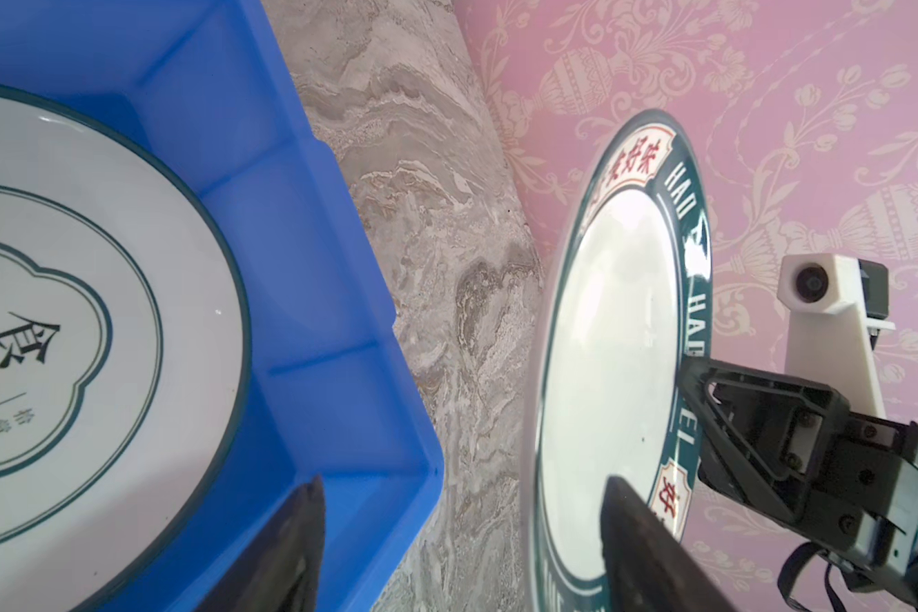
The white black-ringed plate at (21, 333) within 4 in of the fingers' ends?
nope
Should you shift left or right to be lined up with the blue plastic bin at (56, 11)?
left
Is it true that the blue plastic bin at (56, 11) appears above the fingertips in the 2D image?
yep
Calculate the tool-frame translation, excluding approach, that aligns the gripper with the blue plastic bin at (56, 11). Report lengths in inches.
6 in left / 3 in up
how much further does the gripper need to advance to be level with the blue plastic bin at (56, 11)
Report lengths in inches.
~5 in
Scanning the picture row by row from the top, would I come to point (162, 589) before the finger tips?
nope
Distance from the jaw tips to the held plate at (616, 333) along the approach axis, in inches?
~3 in
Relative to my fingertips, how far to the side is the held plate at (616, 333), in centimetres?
6 cm right
